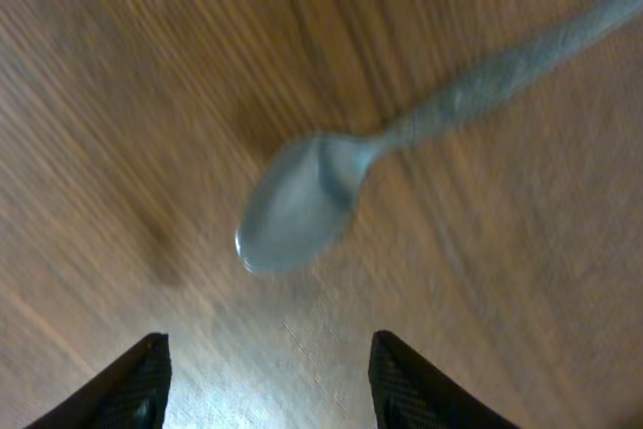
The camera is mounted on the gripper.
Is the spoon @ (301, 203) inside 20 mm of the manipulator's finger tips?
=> no
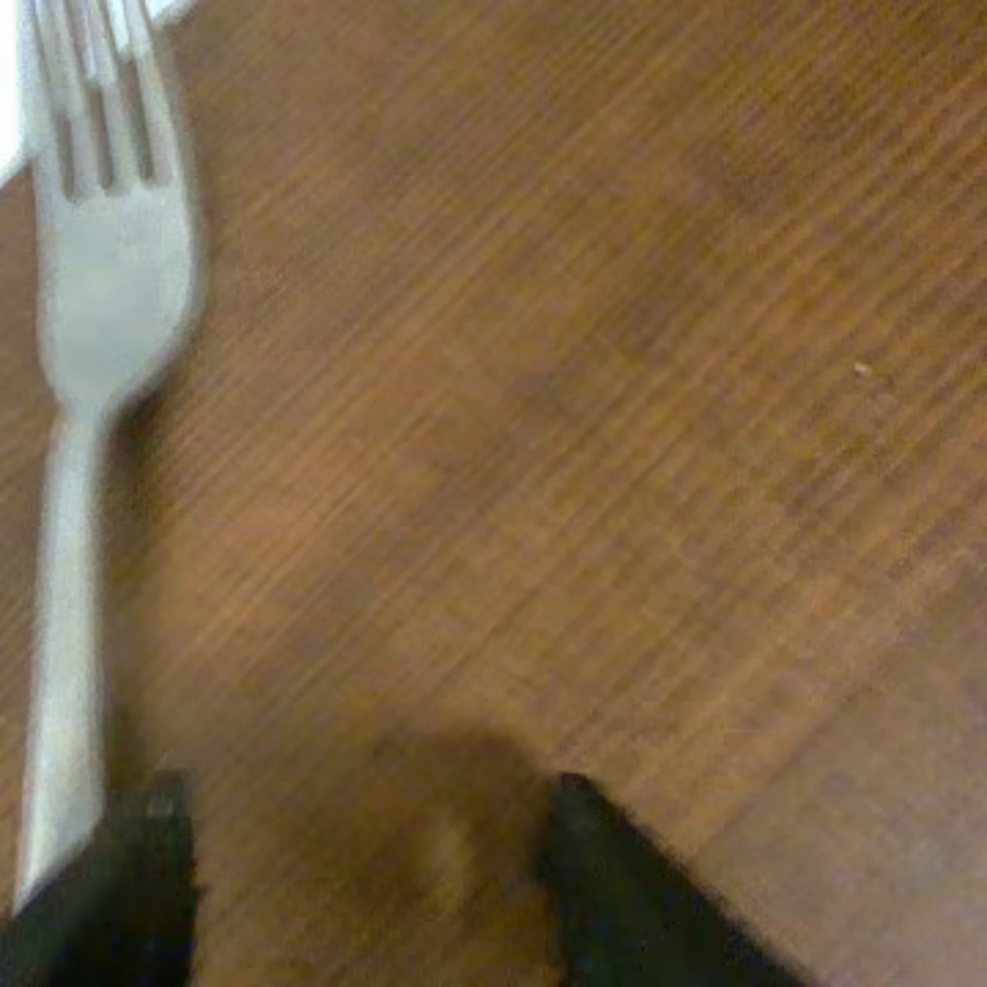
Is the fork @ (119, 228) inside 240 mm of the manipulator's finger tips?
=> yes
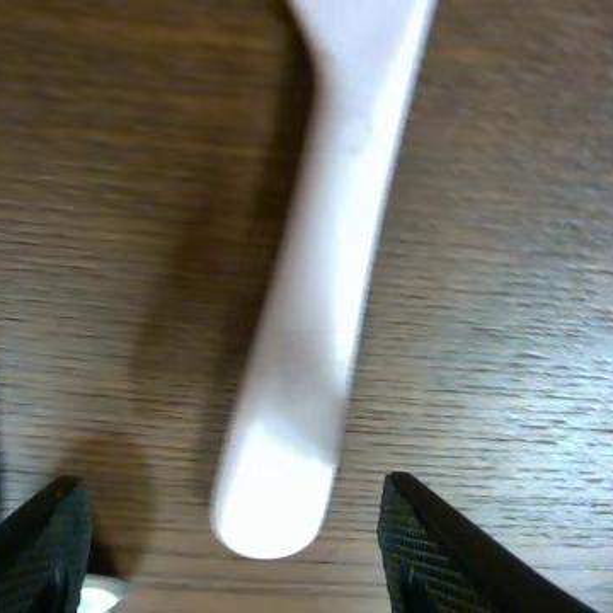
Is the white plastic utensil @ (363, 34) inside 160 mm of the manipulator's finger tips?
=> yes
